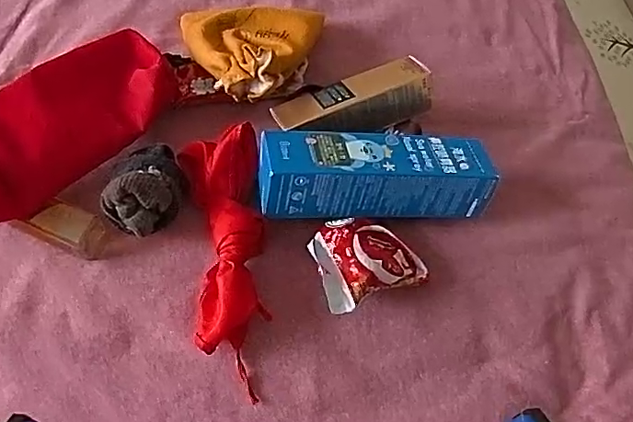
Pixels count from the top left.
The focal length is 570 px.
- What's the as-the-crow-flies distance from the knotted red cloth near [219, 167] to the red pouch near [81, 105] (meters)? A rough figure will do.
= 0.12
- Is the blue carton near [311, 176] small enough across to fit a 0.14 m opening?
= yes
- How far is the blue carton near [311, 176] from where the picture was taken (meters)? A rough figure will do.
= 0.37
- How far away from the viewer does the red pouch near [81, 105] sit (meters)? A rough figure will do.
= 0.39
